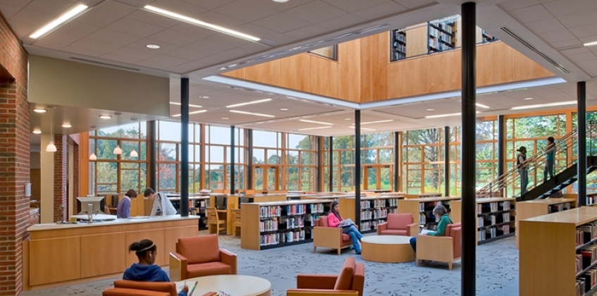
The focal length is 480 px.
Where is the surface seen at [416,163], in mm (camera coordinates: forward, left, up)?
(22484, -5540, -713)

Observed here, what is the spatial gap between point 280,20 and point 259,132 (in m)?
17.6

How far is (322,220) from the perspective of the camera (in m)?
11.4

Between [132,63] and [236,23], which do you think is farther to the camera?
[132,63]

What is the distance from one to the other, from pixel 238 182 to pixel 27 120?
14956mm

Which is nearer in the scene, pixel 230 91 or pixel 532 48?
pixel 532 48

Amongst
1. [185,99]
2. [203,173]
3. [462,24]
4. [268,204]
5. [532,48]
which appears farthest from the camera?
[203,173]

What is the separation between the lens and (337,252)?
11062 millimetres

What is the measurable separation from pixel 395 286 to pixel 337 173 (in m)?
18.3

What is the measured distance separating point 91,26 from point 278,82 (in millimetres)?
5182

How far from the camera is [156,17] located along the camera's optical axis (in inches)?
234

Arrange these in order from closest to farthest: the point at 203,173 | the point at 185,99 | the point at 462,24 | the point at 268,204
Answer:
the point at 462,24
the point at 185,99
the point at 268,204
the point at 203,173

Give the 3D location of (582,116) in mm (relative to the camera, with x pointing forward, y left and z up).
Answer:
(10703, -6364, 703)

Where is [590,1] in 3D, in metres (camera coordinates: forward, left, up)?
(5.70, -3.48, 1.74)

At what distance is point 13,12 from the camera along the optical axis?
566 cm

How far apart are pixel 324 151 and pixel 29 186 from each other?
19.4m

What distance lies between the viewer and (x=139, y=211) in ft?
52.3

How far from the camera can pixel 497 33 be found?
7.01m

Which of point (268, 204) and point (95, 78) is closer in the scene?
point (95, 78)

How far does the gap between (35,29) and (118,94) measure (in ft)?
7.95

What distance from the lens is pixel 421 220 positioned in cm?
1479

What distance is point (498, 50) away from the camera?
1088 cm

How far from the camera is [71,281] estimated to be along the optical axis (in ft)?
26.3
